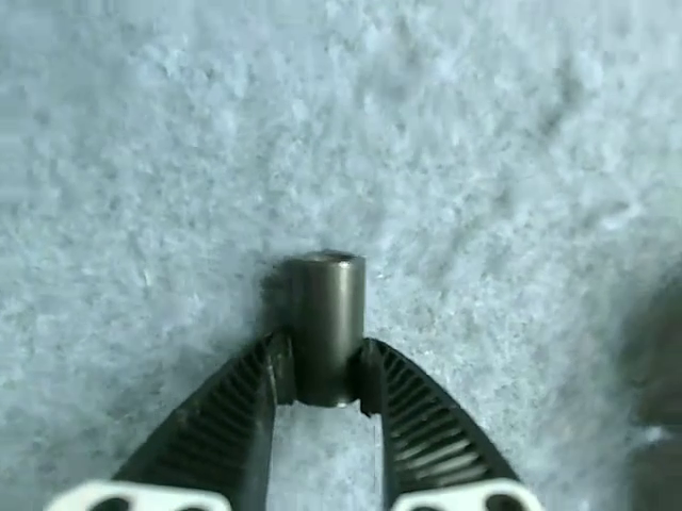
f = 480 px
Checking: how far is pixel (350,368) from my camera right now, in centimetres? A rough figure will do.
Depth: 11 centimetres.
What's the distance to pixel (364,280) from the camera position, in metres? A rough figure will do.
It's 0.11 metres away.
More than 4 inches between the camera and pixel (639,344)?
yes
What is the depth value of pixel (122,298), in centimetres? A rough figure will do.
I'd say 12 centimetres.
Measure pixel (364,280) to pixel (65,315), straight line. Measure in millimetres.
I'd say 73 millimetres.
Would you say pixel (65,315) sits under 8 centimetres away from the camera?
no
